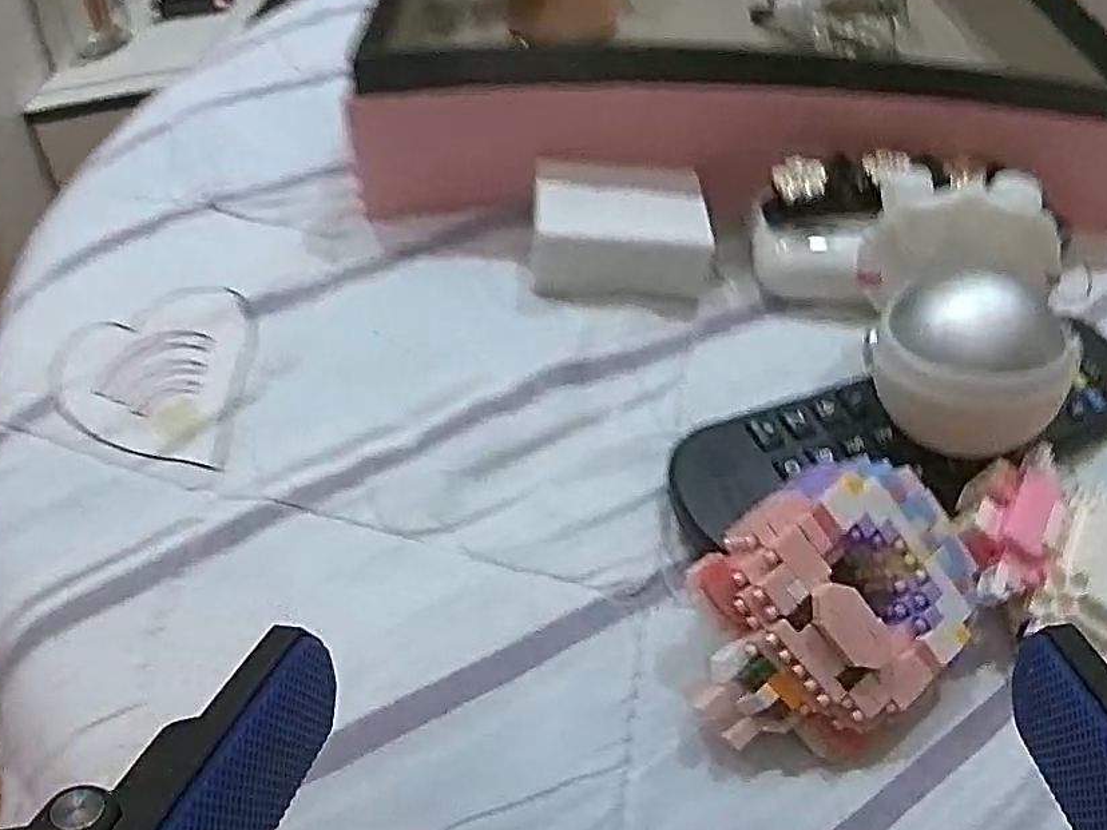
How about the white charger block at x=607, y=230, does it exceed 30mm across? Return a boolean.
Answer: true
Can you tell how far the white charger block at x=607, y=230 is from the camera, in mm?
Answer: roughly 221mm
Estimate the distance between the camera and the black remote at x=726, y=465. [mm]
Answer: roughly 186mm
